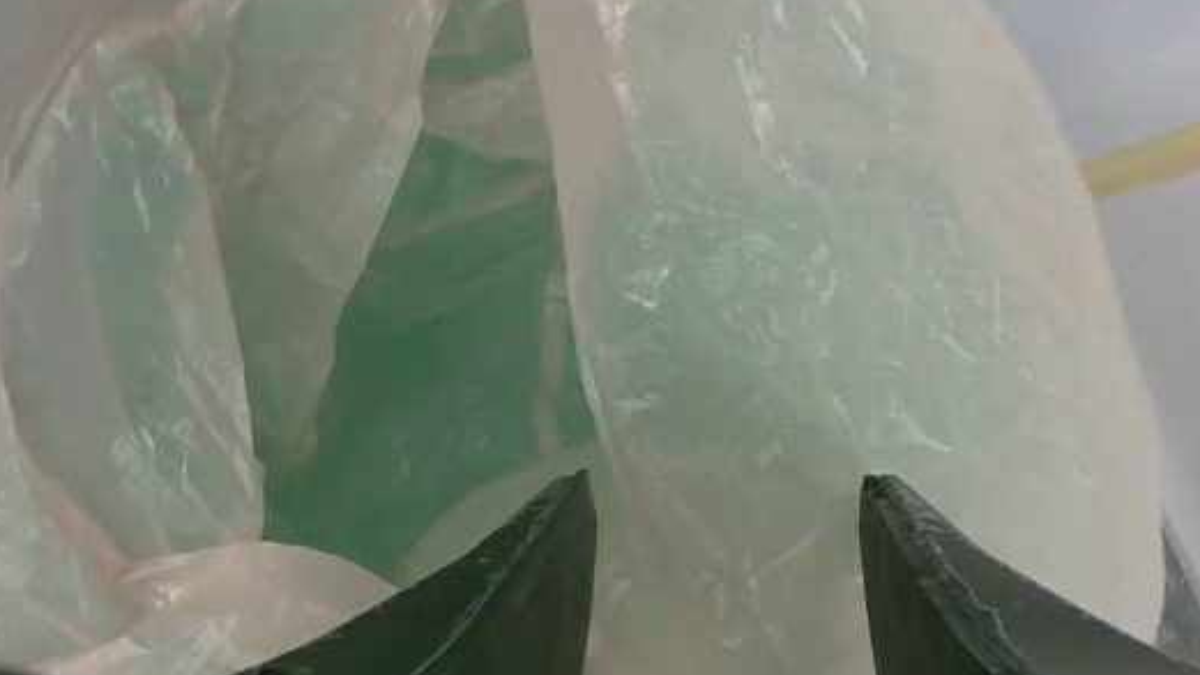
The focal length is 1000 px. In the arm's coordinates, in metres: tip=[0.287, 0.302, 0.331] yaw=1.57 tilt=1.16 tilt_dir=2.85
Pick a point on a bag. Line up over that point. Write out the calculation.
Bag: pixel (779, 289)
Where the gripper would land: (726, 495)
Offset right in the picture ≈ -0.001 m
Offset up in the picture ≈ 0.029 m
Picture right, in the arm's axes = (cos(yaw), sin(yaw)) = (cos(1.57), sin(1.57)) = (0.001, 1.000)
Picture up, in the arm's axes = (-sin(yaw), cos(yaw)) = (-1.000, 0.001)
Move = offset right × picture right + offset up × picture up = -0.001 × (0.001, 1.000) + 0.029 × (-1.000, 0.001) = (-0.029, -0.001) m
Target = tip + move = (0.287, 0.302) + (-0.029, -0.001) = (0.258, 0.301) m
Length of the move = √((-0.029)² + (-0.001)²) = 0.029 m
Lined up already (within 0.02 m)? 0.029 ≥ 0.02, so no
